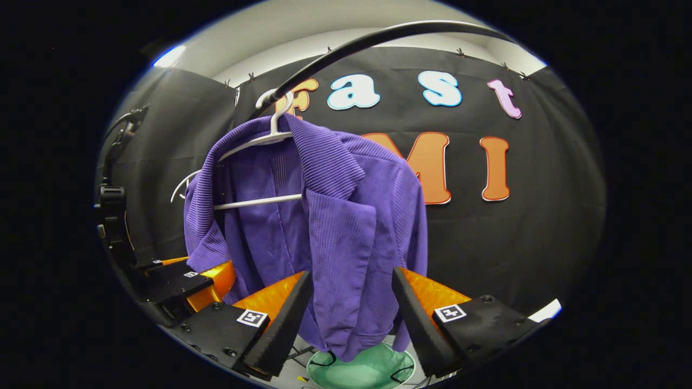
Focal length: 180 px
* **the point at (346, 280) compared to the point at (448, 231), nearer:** point at (346, 280)
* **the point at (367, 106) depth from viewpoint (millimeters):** 593
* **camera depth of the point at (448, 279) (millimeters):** 611
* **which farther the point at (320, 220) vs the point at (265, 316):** point at (320, 220)
